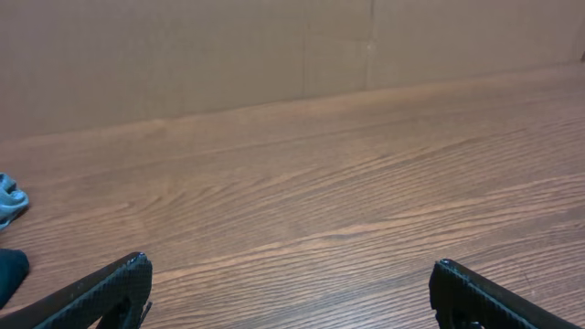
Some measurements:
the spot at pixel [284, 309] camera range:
255 millimetres
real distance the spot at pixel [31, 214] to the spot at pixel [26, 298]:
138 millimetres
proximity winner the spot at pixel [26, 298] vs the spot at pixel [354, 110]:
the spot at pixel [26, 298]
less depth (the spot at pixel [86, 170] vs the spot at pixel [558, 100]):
the spot at pixel [86, 170]
